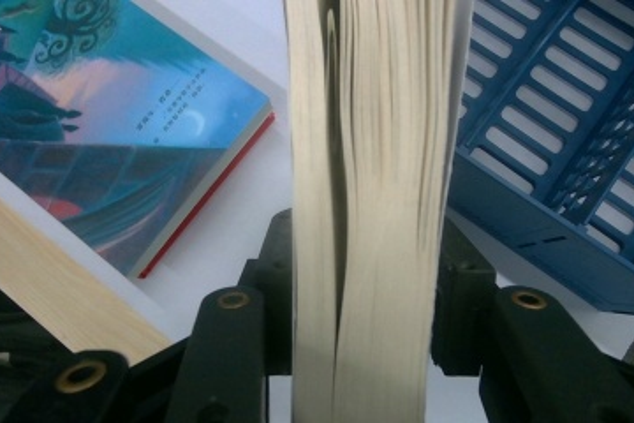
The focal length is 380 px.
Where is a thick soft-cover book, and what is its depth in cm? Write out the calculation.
Position in the image: (101, 110)
Opposite edges: (23, 189), (159, 23)
Span in the image = √((159 − 23)² + (189 − 23)²) = 215 px
True span ≈ 16.4 cm
Distance from the camera = focal length × true span / span in the image = 380 × 16.4 / 215 = 29.0 cm
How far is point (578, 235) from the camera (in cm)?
22.3
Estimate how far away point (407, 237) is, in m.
0.067
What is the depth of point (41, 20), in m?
0.305
